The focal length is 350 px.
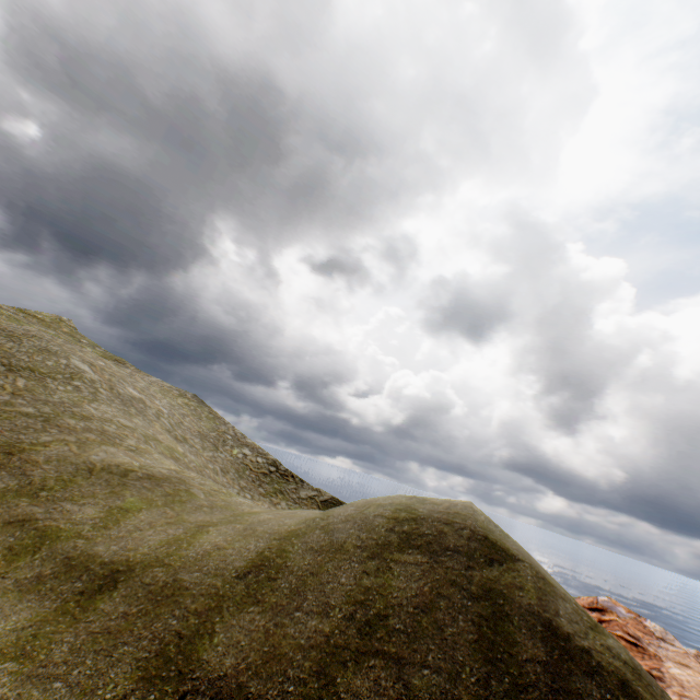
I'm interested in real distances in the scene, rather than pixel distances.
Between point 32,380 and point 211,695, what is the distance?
21.9 metres

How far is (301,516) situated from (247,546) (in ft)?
11.5

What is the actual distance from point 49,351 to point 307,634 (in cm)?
2729

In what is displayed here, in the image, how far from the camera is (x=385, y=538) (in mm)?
10891

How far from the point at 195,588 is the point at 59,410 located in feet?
50.8

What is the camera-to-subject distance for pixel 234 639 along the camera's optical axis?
24.8 feet

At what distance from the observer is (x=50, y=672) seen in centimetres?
645

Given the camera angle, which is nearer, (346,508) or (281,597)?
(281,597)

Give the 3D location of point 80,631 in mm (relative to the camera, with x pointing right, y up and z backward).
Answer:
(-5690, -5944, -7387)

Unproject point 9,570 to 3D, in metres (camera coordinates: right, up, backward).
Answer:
(-8.73, -5.65, -8.97)

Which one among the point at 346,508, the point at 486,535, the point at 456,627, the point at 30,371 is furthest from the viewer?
the point at 30,371

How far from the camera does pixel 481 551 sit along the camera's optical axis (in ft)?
34.7

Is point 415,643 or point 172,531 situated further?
point 172,531

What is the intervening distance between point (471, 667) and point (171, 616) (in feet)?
21.9

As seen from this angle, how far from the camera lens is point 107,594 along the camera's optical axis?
851 centimetres

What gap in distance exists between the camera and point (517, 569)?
10.3 m

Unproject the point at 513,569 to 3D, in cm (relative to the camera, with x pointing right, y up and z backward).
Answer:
(479, -643, -1026)

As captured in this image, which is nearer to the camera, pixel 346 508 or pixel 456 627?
pixel 456 627

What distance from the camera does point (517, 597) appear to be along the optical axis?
9156 millimetres

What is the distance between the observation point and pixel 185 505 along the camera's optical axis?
13.8 metres

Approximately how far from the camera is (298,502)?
34.2m

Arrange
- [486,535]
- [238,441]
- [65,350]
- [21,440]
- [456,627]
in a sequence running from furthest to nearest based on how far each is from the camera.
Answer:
[238,441], [65,350], [21,440], [486,535], [456,627]

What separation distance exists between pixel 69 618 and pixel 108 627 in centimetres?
101
